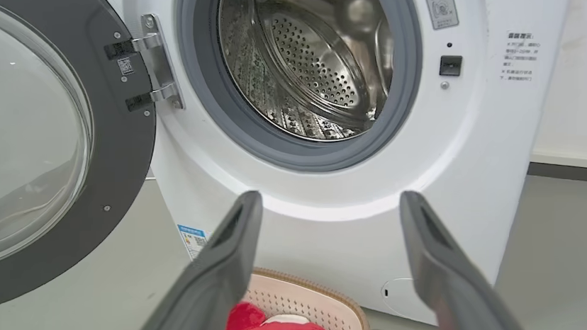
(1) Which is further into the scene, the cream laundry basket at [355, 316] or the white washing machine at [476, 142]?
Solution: The cream laundry basket
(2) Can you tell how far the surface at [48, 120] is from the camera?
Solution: About 44.8 centimetres
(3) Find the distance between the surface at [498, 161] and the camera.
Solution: About 38.4 centimetres
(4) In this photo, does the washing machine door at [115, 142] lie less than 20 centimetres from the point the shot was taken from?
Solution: Nope
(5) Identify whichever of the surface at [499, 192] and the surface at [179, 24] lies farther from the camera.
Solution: The surface at [179, 24]
